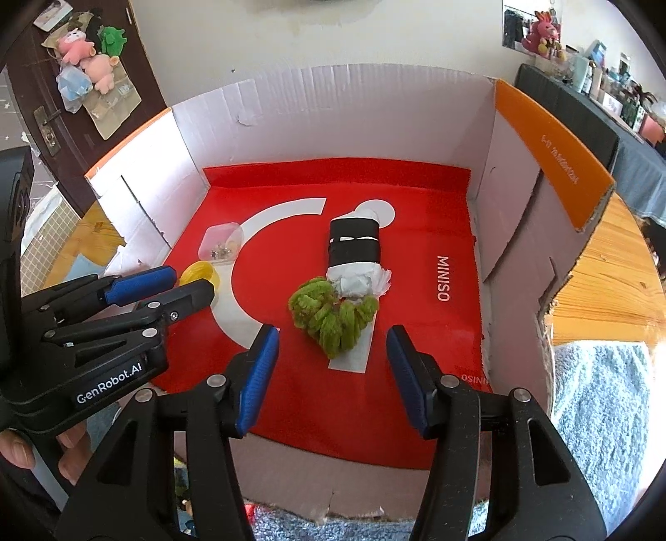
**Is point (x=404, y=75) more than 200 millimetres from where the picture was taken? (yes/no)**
No

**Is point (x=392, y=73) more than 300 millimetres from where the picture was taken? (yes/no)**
No

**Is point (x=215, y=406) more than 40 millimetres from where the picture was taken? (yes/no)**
Yes

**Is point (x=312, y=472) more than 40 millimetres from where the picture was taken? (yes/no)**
Yes

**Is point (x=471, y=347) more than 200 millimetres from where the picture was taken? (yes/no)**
No

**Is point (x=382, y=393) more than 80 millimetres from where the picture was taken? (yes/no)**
Yes

